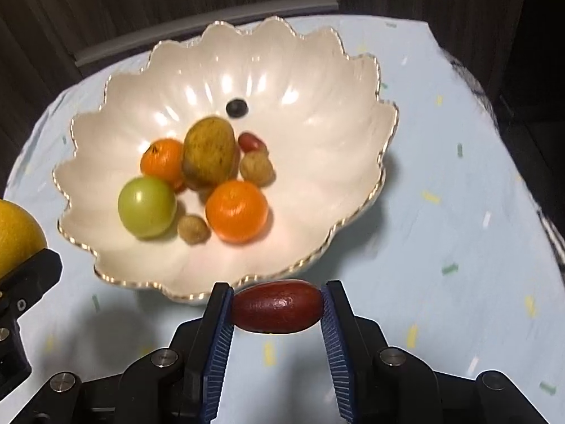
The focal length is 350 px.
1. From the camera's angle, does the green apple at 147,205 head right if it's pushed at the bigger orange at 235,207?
yes
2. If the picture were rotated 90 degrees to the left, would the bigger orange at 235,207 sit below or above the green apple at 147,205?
above
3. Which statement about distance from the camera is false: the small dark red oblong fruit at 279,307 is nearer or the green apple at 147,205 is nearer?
the green apple is nearer
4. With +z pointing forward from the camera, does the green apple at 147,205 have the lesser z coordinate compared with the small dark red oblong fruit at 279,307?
no
